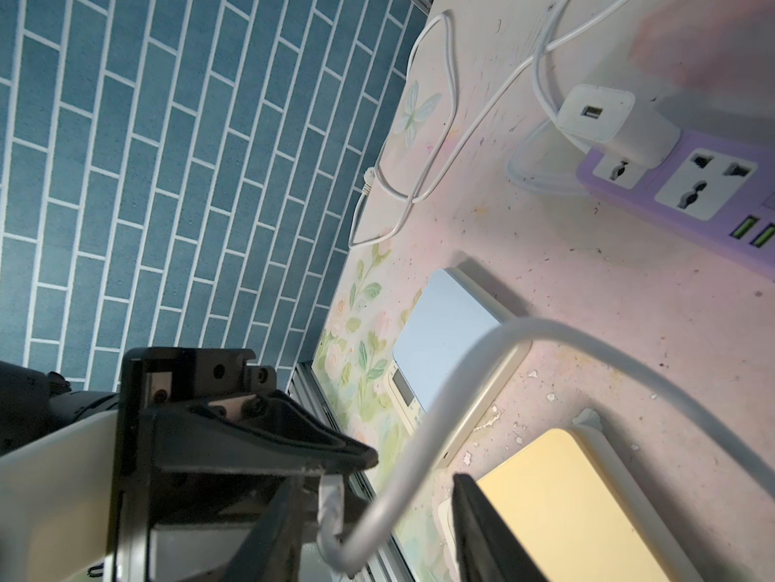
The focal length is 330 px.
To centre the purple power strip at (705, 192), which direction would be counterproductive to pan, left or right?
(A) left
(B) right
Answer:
A
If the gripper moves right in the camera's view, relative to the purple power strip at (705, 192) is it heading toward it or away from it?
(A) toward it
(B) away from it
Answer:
A
